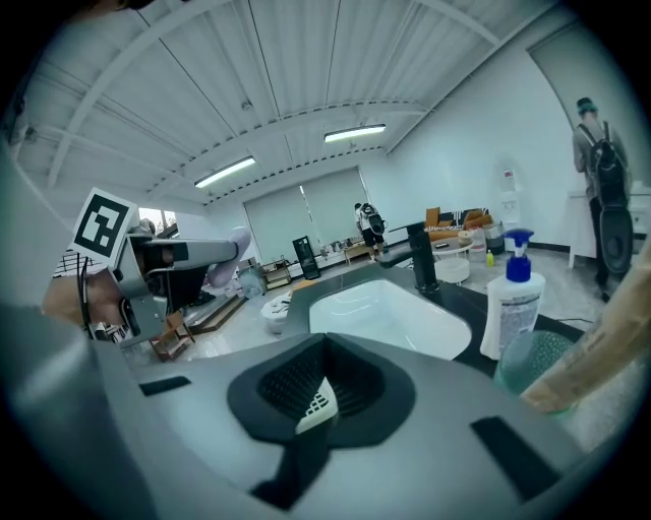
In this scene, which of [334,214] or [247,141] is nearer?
[247,141]

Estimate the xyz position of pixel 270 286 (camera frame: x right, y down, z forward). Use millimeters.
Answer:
(-1407, 715, 3651)

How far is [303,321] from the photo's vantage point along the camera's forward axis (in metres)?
0.405

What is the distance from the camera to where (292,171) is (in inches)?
140.46

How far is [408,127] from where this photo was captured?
7.852 feet

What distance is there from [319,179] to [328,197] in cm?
53.7

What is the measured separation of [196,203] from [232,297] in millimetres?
2649

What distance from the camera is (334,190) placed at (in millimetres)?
3791

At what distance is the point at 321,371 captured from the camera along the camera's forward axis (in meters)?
0.095

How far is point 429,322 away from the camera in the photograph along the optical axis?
0.293 meters

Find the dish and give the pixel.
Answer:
(317, 401)

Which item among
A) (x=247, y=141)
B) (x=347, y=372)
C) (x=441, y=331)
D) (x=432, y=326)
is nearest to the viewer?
(x=347, y=372)

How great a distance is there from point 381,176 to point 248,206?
362.1 centimetres

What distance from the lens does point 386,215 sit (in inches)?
148.15

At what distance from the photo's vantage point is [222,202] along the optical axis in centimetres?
358.1

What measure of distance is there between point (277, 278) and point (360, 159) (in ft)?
12.426

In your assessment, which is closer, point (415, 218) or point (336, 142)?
point (336, 142)

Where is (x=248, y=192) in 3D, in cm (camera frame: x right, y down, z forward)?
(-204.3, -173.1, 358.9)
